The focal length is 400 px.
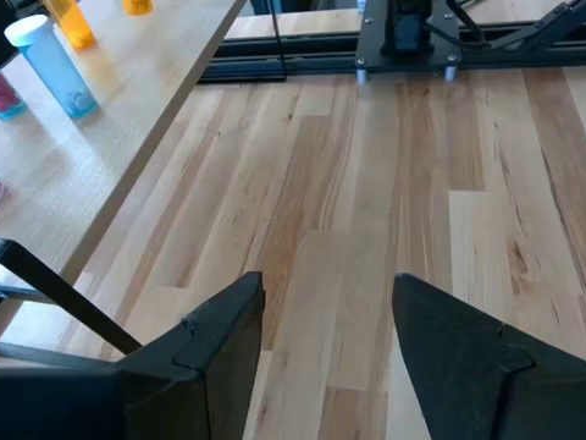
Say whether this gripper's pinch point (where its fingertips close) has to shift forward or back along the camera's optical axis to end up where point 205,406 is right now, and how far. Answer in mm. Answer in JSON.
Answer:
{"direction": "back", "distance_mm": 52}

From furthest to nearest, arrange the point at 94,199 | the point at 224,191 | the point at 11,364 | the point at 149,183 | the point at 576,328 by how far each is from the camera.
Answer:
the point at 149,183
the point at 224,191
the point at 11,364
the point at 576,328
the point at 94,199

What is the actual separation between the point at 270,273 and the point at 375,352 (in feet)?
0.367

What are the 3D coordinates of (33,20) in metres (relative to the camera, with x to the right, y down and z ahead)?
(-0.160, -0.123, 0.245)

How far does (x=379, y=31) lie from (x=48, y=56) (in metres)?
0.407

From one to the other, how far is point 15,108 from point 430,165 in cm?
36.0

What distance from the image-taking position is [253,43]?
22.24 inches

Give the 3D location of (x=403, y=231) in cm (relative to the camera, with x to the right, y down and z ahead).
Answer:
(9.8, 1.0, 35.0)

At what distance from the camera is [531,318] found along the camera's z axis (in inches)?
11.11

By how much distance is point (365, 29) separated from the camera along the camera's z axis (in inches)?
20.77

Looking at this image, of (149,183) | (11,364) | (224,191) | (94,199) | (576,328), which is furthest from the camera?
(149,183)

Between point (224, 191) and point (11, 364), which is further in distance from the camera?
point (224, 191)

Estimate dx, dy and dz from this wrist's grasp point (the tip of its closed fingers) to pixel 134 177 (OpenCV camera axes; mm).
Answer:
(-108, -46, 133)

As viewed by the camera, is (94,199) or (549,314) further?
(549,314)

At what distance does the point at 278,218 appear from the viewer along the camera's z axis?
1.260ft

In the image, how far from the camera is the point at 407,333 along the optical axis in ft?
0.307

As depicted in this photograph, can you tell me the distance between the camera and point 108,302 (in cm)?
35.6

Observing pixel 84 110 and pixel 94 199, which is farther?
pixel 84 110

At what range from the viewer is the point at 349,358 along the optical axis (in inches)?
11.32

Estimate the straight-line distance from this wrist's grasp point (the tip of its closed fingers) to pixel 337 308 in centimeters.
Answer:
21.3

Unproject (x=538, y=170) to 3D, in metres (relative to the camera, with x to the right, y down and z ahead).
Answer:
(0.231, -0.046, 0.366)

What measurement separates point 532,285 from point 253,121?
347 millimetres

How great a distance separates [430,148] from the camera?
1.339 ft

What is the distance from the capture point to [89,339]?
33.5cm

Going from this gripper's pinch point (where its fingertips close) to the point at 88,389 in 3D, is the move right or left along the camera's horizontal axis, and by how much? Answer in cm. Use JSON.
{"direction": "left", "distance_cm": 3.0}

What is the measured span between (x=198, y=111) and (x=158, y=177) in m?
0.121

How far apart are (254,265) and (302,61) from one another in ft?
1.009
